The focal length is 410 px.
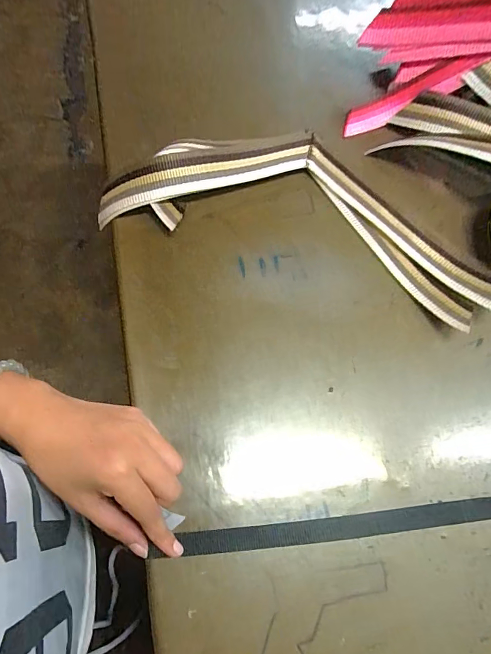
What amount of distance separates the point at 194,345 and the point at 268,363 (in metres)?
0.061

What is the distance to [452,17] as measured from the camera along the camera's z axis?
0.392m

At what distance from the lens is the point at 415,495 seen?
11.76 inches

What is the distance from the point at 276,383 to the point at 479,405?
15.9 cm

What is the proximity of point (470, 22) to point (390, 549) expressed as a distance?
41.8cm

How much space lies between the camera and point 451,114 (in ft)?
1.325

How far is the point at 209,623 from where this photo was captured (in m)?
0.251

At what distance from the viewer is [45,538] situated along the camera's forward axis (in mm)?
246

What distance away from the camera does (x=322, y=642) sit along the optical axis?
25.5 cm

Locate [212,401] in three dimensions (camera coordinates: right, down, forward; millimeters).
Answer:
(-27, 60, 305)

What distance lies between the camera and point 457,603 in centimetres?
27.4

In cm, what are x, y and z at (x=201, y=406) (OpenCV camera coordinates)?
(-3.5, 6.3, 30.4)

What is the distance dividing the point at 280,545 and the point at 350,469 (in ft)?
0.251

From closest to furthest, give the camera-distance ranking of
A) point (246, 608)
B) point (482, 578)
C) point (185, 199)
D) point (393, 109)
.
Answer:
point (246, 608), point (482, 578), point (185, 199), point (393, 109)

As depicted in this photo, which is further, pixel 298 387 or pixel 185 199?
pixel 185 199

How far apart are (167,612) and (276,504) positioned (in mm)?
107

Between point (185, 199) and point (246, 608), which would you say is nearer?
point (246, 608)

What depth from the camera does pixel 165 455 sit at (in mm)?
262

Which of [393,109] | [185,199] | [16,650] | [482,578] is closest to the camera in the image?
[16,650]

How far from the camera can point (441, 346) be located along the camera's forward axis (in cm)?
34.8

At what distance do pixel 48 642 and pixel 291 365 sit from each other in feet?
0.841

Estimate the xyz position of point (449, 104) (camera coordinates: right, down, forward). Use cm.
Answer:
(17.1, -18.4, 40.5)

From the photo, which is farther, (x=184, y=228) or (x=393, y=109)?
(x=393, y=109)
